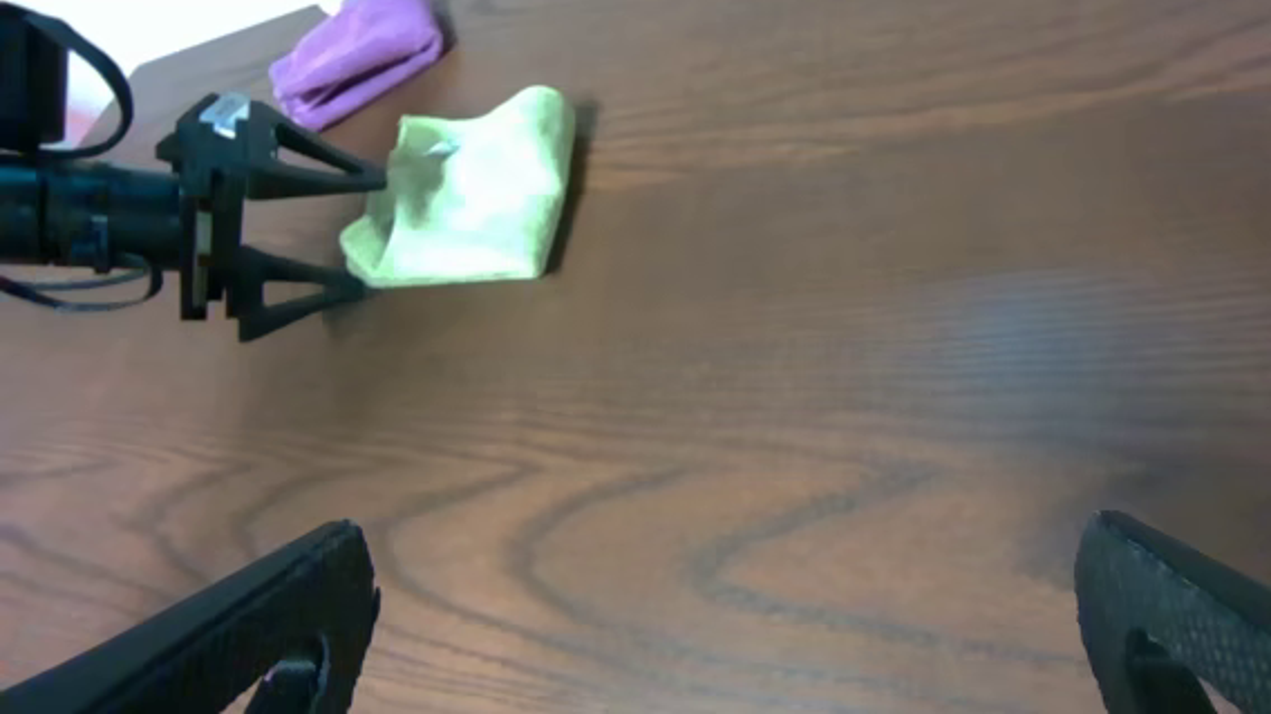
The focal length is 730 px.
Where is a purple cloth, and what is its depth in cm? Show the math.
Position in the image: (374, 43)
Opposite edges: (279, 97), (428, 7)
Span in pixels = √((428 - 279)² + (97 - 7)²) = 174 px
Real span ≈ 14.8 cm
Depth = focal length · real span / span in pixels = 730 · 14.8 / 174 = 62.1 cm
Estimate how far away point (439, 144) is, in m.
0.496
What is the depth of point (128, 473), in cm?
49.8
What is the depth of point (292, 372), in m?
0.486
